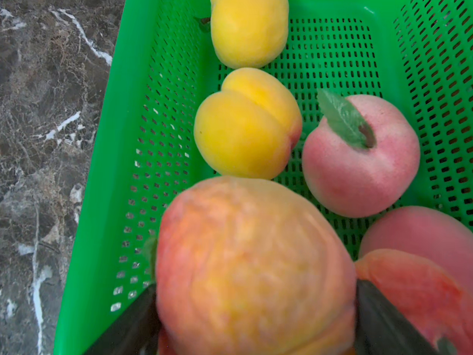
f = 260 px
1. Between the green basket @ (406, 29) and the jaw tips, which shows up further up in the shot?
the green basket @ (406, 29)
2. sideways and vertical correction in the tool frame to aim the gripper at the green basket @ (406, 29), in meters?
right: 0.142 / up: 0.073
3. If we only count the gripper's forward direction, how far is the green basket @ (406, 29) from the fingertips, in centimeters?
21.0
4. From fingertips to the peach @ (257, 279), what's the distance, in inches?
1.3
